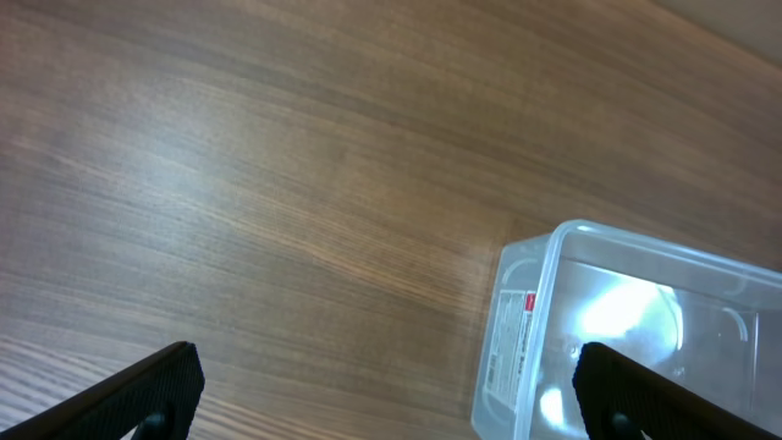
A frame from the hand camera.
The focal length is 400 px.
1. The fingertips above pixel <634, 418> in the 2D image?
yes
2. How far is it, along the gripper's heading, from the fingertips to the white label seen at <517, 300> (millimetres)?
160
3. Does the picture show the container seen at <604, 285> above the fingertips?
yes
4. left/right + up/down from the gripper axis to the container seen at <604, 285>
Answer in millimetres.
199 to the right, 144 down
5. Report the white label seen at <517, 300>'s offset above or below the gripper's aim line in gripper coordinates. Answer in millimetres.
104 down
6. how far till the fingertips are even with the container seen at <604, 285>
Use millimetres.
236
